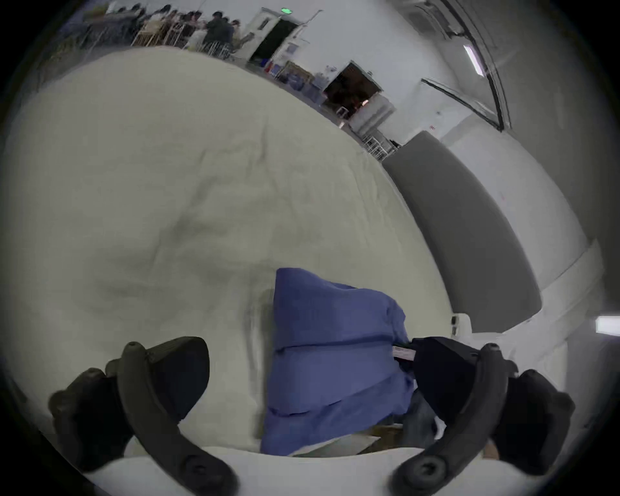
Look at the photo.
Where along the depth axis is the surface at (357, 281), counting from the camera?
about 12.6 inches

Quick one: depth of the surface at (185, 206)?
about 7.1 inches

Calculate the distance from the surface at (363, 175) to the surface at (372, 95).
about 297.4 inches

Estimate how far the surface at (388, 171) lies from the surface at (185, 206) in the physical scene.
about 59.2 inches

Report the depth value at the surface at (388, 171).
about 52.2 inches

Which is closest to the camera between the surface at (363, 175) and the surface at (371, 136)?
the surface at (363, 175)

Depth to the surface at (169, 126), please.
about 8.3 inches

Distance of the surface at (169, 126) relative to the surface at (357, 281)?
about 17.4 inches

